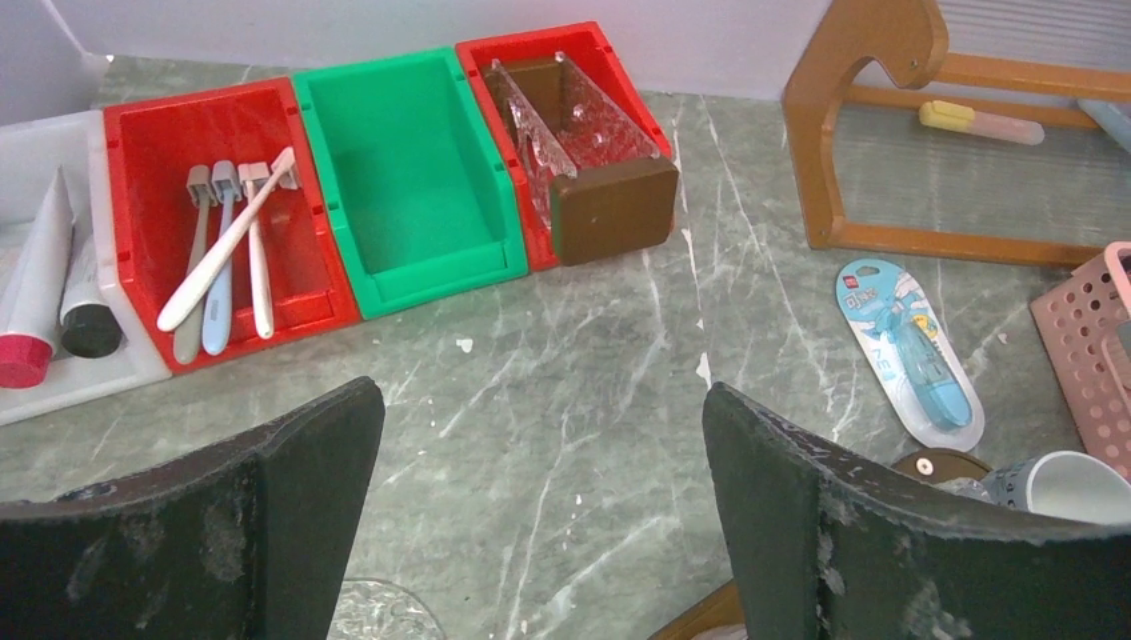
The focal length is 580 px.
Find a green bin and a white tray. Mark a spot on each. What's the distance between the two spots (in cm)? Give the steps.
Green bin: pixel (402, 175), depth: about 47.4 cm
White tray: pixel (68, 375), depth: about 33.8 cm
Difference across the image: about 22.2 cm
Depth difference = 47.4 - 33.8 = 13.6 cm
Straight-line distance = sqrt(difference across the image^2 + depth difference^2) = sqrt(22.2^2 + 13.6^2) = 26.0 cm
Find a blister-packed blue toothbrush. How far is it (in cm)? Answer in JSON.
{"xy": [907, 347], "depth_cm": 44.1}
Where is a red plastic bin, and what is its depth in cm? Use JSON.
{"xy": [135, 148], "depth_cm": 38.3}
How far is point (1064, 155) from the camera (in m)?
0.56
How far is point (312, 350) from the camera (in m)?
0.41
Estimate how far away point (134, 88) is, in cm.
49.2
